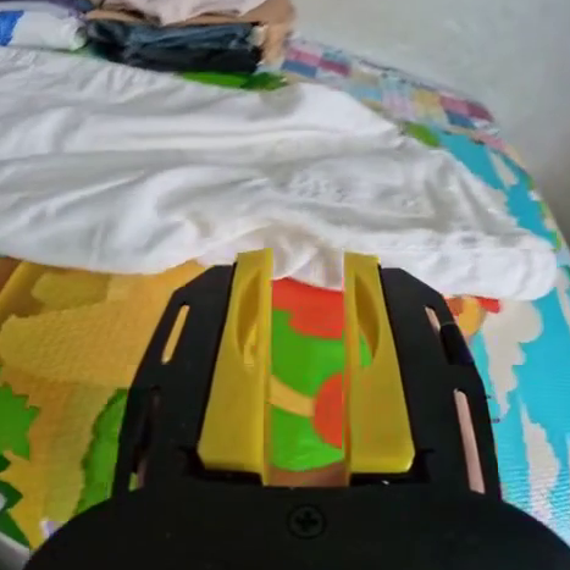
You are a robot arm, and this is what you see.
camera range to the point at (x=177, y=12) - 501 millimetres
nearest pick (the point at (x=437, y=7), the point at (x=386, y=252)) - The point at (x=386, y=252)
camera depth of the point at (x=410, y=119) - 737 millimetres
